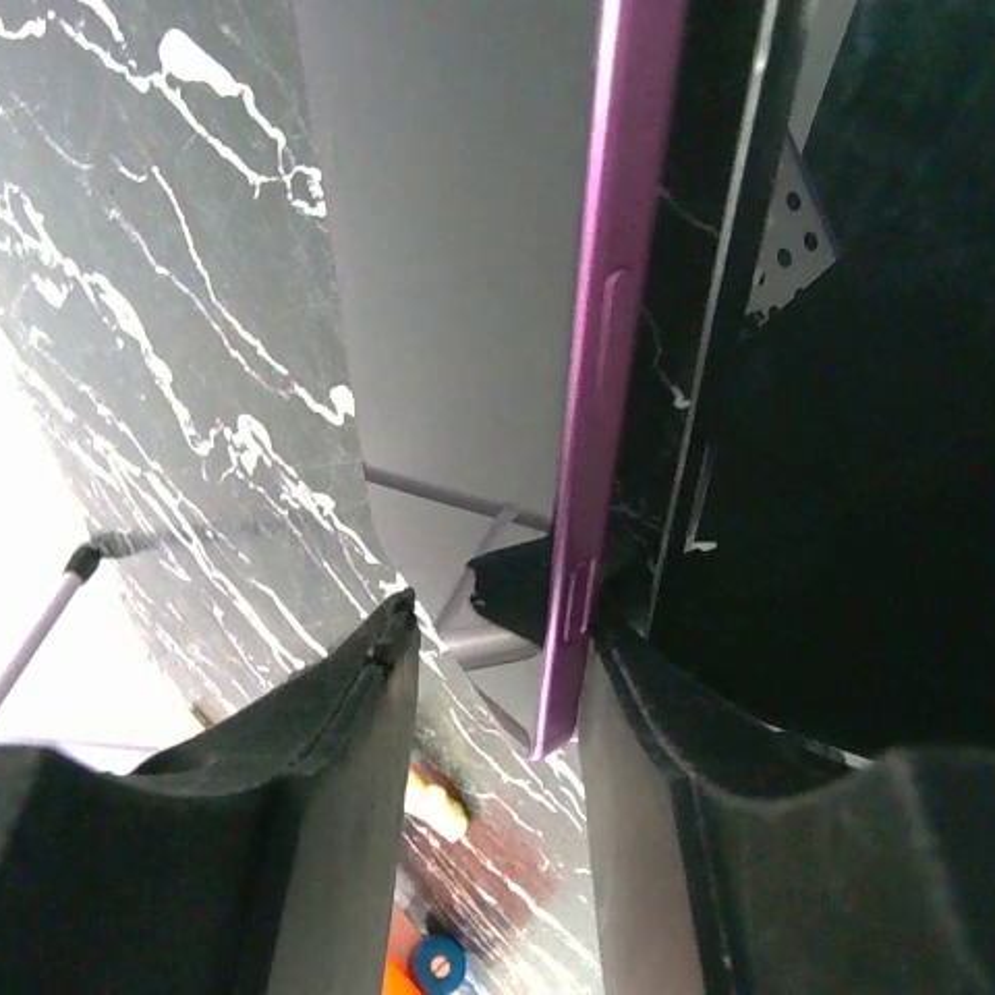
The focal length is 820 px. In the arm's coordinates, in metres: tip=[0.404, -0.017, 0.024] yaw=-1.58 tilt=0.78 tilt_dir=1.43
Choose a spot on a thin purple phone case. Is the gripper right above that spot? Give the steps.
Thin purple phone case: pixel (639, 42)
Going straight down, the gripper lands at: (540, 579)
Error right in the image ≈ 0.018 m
Error up in the image ≈ 0.098 m
Image right, in the arm's axes = (cos(yaw), sin(yaw)) = (cos(-1.58), sin(-1.58)) = (-0.009, -1.000)
Image up, in the arm's axes = (-sin(yaw), cos(yaw)) = (1.000, -0.009)
Move = error right × image right + error up × image up = 0.018 × (-0.009, -1.000) + 0.098 × (1.000, -0.009) = (0.098, -0.019) m
Goal = tip + move = (0.404, -0.017) + (0.098, -0.019) = (0.502, -0.036) m
Distance to move = √(0.098² + (-0.019)²) = 0.100 m
Lined up (within 0.02 m)? 0.100 ≥ 0.02, so no
